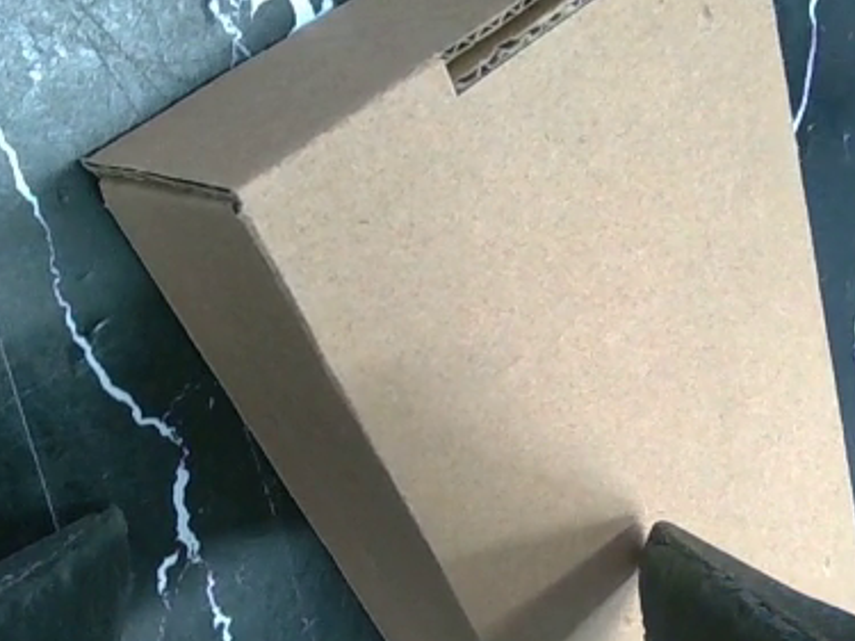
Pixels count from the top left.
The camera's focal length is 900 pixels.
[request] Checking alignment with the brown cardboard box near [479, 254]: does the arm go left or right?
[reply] right
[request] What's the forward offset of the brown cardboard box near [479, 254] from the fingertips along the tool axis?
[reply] about 0.008 meters
